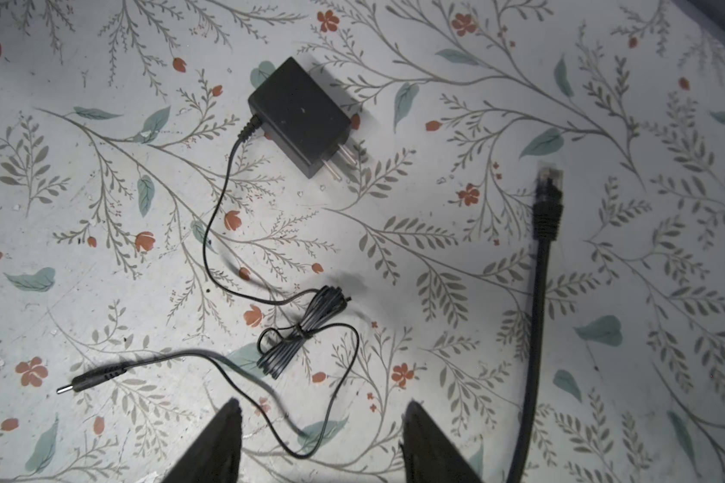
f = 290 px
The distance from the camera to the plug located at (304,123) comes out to 6.2 in.
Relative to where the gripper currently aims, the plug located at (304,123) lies 0.3 in to the left and 3.0 in up.
